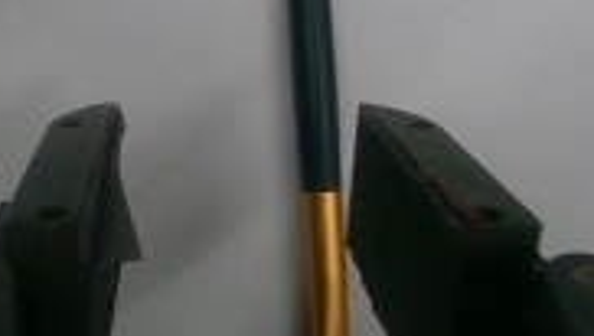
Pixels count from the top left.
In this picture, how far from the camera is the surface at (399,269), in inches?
3.6
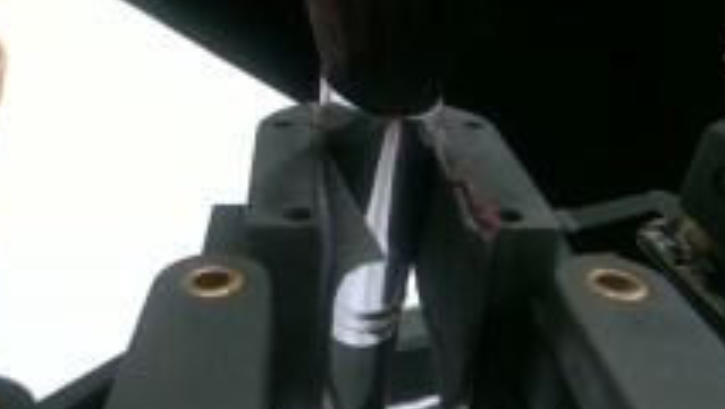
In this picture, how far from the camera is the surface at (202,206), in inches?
14.8
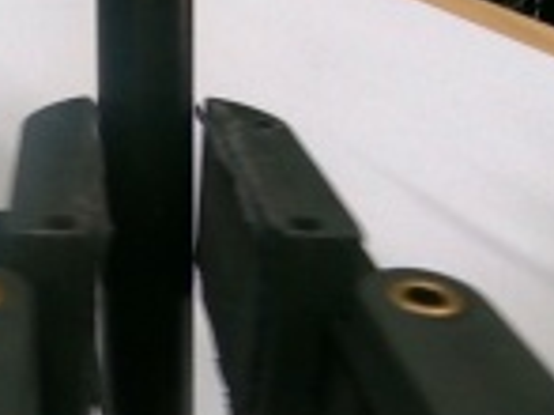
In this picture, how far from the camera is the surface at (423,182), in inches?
12.8
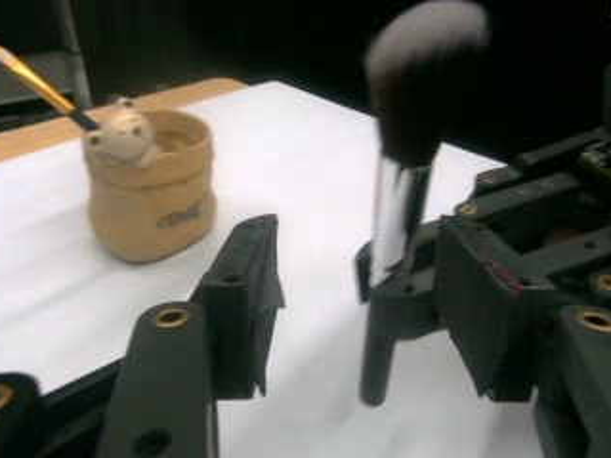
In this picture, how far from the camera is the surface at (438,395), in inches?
8.8
